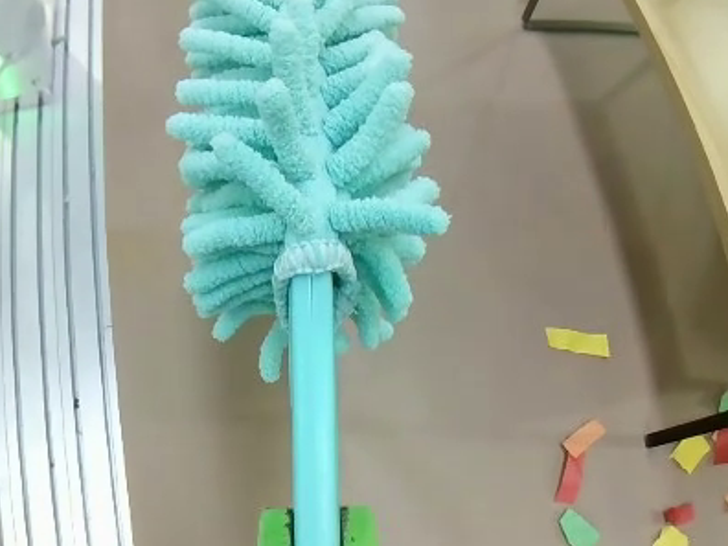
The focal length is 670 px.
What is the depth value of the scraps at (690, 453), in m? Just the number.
0.482
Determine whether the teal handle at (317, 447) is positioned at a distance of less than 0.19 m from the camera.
Yes.
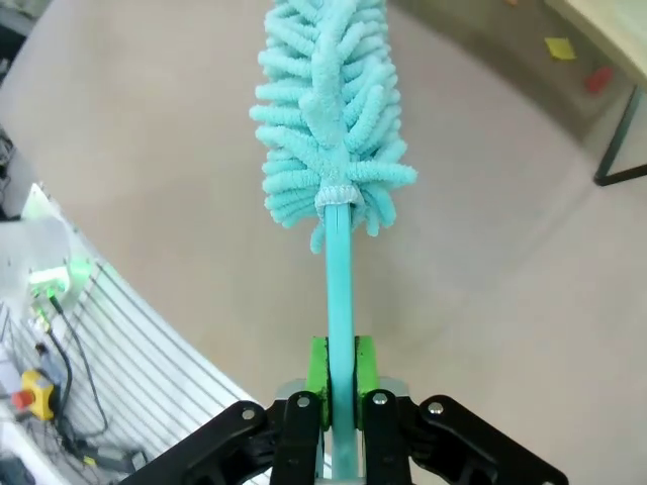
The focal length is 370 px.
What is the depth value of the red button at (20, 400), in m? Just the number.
0.485
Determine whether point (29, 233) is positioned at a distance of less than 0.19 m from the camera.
No.
